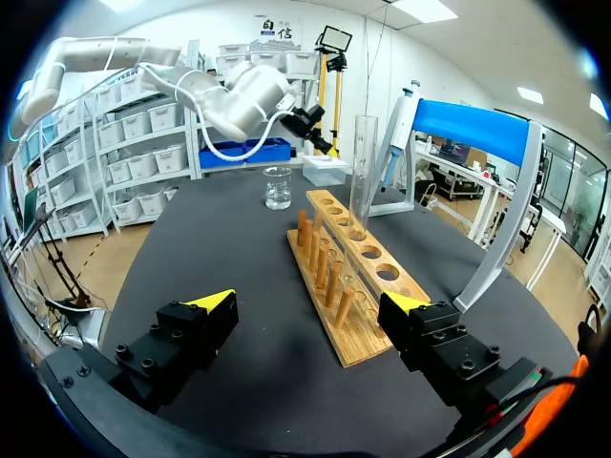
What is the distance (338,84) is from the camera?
168.6cm

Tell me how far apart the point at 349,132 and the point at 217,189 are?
2.267 m

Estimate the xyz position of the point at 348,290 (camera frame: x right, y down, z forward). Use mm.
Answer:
(33, 57, 161)

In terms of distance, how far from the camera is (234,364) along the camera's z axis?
0.511ft

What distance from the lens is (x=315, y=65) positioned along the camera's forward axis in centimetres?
145.3

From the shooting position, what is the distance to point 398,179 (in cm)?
267.9

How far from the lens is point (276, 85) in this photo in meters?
0.342

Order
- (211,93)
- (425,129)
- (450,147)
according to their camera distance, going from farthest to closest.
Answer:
(450,147) → (211,93) → (425,129)

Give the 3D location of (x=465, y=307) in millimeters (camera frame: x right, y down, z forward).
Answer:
(213, 116, 195)

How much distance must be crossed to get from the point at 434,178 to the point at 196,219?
343.9 cm

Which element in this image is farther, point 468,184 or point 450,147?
point 468,184

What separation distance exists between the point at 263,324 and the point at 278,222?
8.96 inches

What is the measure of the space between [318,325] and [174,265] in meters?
0.244

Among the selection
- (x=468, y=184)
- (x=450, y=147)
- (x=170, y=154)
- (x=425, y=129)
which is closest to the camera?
(x=425, y=129)

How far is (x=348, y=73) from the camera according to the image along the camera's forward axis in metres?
1.986

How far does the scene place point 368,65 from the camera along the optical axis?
1.972 meters

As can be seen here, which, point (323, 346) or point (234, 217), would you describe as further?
point (234, 217)

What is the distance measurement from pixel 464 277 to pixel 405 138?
26.4 cm

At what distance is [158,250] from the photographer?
297 mm

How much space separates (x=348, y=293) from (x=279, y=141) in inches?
82.64

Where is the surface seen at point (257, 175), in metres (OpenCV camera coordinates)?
(-0.182, -0.166, 0.675)

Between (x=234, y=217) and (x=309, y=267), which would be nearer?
(x=309, y=267)

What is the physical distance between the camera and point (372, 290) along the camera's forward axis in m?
0.254
